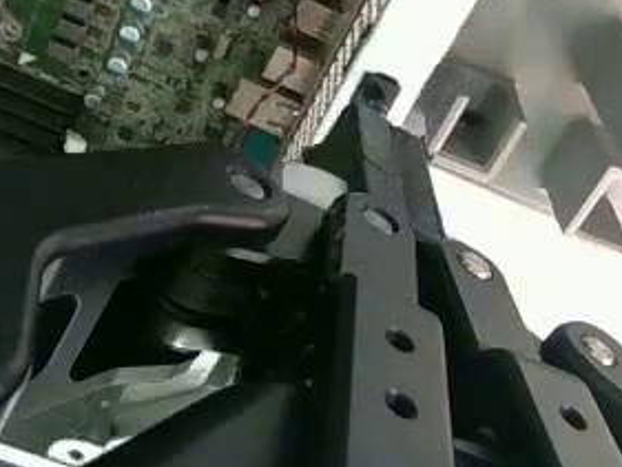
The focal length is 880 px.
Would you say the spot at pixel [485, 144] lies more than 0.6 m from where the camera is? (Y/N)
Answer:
N
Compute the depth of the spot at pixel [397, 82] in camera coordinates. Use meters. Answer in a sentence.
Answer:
The depth at the spot at pixel [397, 82] is 0.196 m.
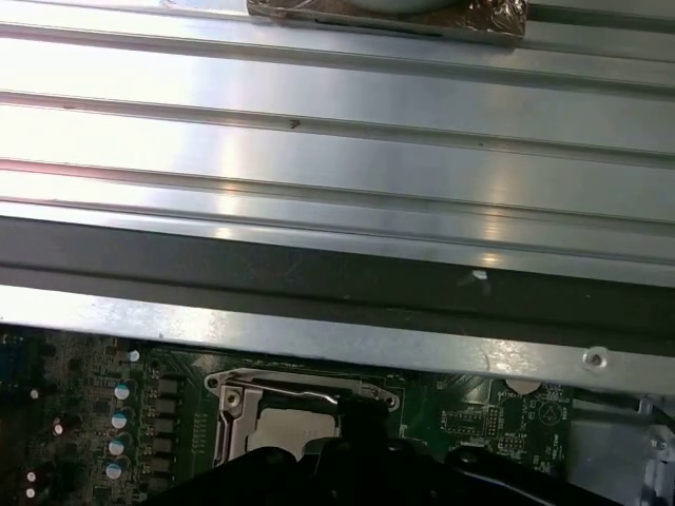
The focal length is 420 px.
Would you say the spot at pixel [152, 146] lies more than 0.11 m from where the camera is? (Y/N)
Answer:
Y
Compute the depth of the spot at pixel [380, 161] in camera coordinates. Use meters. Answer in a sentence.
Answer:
The depth at the spot at pixel [380, 161] is 0.247 m.
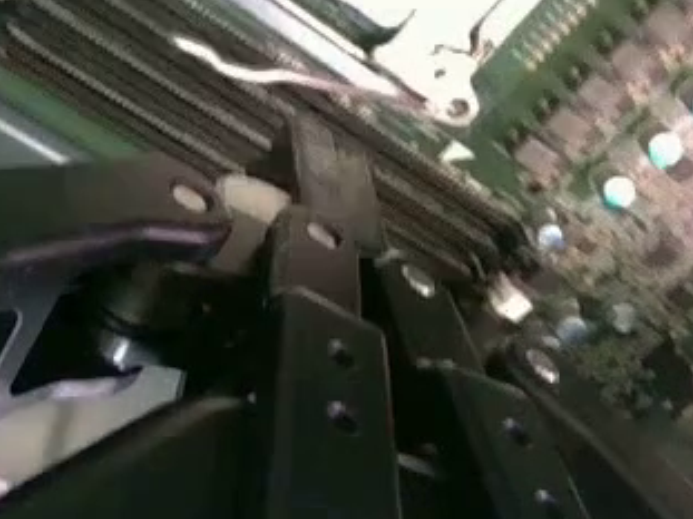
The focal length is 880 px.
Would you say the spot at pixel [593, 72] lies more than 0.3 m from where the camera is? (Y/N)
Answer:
N
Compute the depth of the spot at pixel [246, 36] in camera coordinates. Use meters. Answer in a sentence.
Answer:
The depth at the spot at pixel [246, 36] is 0.204 m.
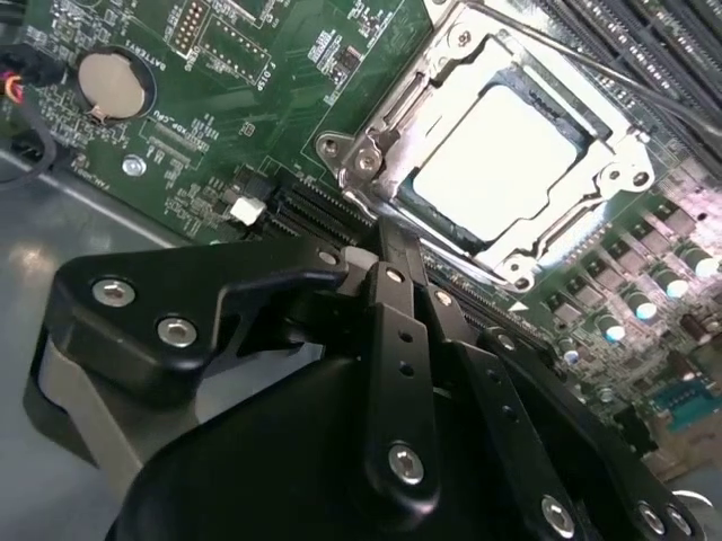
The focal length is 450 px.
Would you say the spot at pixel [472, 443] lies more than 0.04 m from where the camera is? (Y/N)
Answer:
Y
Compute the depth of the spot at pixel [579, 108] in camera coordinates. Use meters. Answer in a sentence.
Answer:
The depth at the spot at pixel [579, 108] is 0.142 m.
